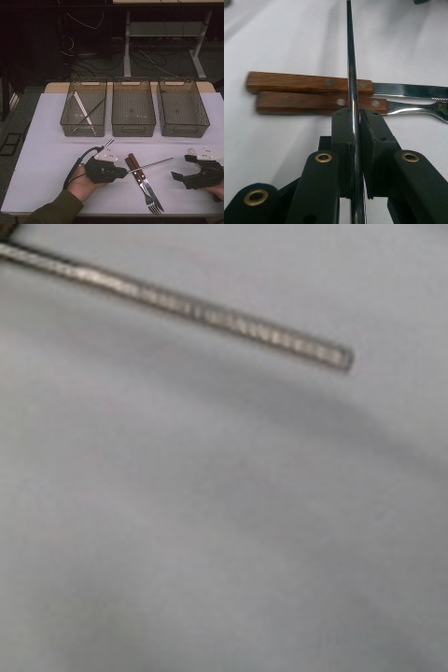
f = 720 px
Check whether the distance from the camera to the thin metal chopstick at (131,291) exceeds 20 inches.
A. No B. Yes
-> A. No
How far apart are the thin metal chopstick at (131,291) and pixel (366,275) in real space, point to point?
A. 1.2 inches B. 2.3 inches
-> B. 2.3 inches
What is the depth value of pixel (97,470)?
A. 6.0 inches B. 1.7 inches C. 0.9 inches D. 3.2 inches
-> A. 6.0 inches
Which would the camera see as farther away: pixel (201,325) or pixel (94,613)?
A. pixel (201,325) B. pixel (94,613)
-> A. pixel (201,325)
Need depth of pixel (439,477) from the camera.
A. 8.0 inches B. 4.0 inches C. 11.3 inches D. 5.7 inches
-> D. 5.7 inches
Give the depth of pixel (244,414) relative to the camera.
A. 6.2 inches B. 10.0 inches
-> A. 6.2 inches
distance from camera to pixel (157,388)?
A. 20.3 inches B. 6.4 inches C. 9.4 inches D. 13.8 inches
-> B. 6.4 inches
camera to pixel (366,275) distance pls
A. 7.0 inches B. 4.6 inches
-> A. 7.0 inches
